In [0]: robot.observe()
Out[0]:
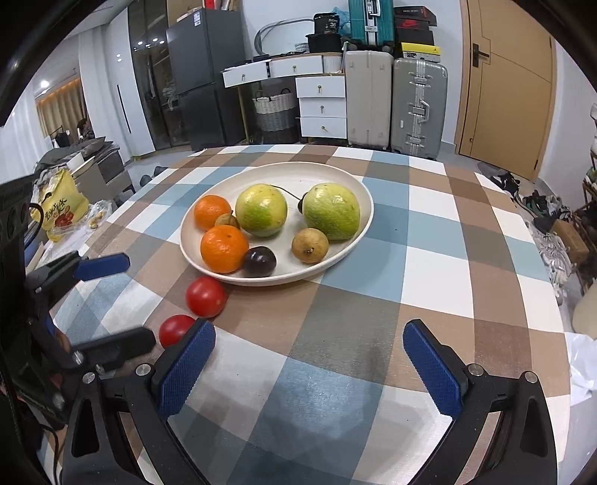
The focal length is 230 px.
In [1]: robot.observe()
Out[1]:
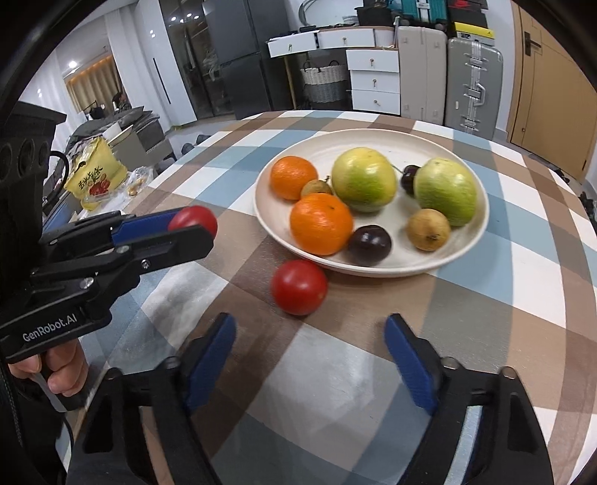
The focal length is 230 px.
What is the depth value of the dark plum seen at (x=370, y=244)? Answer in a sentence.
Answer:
The distance between the lens and the dark plum seen at (x=370, y=244) is 13.1 cm.
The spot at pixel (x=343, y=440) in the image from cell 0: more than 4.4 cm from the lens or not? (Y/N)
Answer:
Y
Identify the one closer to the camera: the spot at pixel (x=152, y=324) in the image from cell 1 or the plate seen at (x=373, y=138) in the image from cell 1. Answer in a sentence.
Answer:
Checking the spot at pixel (x=152, y=324) in the image from cell 1 against the plate seen at (x=373, y=138) in the image from cell 1, the one with less depth is the spot at pixel (x=152, y=324) in the image from cell 1.
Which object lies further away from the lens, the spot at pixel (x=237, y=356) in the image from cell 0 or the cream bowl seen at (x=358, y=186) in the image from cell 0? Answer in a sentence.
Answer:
From the camera's viewpoint, the farther of the spot at pixel (x=237, y=356) in the image from cell 0 and the cream bowl seen at (x=358, y=186) in the image from cell 0 is the cream bowl seen at (x=358, y=186) in the image from cell 0.
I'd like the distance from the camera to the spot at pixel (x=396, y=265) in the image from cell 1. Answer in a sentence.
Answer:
From the lens, the spot at pixel (x=396, y=265) in the image from cell 1 is about 14.3 cm away.
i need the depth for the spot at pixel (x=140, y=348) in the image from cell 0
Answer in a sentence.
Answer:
The spot at pixel (x=140, y=348) in the image from cell 0 lies at roughly 9.5 cm from the camera.
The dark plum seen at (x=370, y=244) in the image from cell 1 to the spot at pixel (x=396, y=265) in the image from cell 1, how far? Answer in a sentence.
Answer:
The segment joining the dark plum seen at (x=370, y=244) in the image from cell 1 and the spot at pixel (x=396, y=265) in the image from cell 1 has a length of 2.7 cm.
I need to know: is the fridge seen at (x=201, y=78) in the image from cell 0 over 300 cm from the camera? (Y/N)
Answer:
N
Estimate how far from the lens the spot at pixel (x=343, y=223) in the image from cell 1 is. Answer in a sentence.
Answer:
The scene depth at the spot at pixel (x=343, y=223) in the image from cell 1 is 14.0 cm.
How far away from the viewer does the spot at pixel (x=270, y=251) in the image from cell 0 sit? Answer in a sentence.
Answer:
As far as I can tell, the spot at pixel (x=270, y=251) in the image from cell 0 is 17.7 cm from the camera.
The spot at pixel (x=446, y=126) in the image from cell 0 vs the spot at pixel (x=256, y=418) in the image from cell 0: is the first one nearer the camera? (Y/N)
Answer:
N
